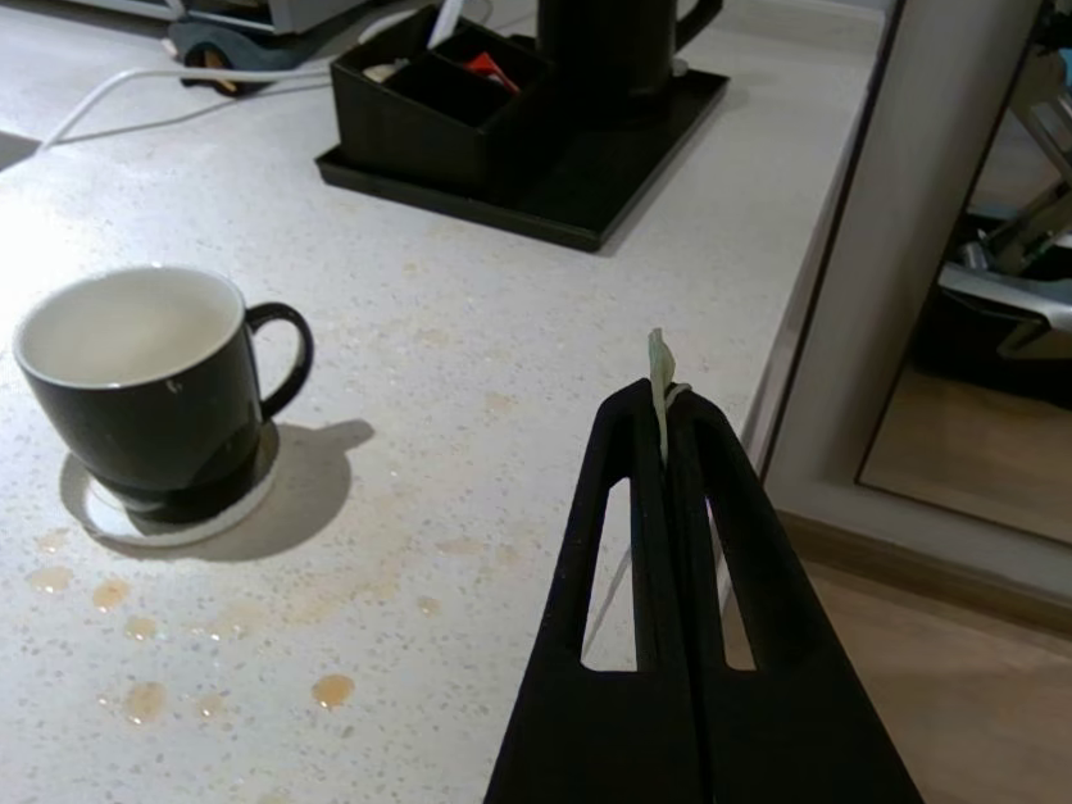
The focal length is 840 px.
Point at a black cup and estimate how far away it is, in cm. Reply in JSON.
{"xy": [137, 393], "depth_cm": 32.9}
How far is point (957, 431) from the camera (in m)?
1.725
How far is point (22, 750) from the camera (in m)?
0.318
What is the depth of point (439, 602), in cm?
38.0
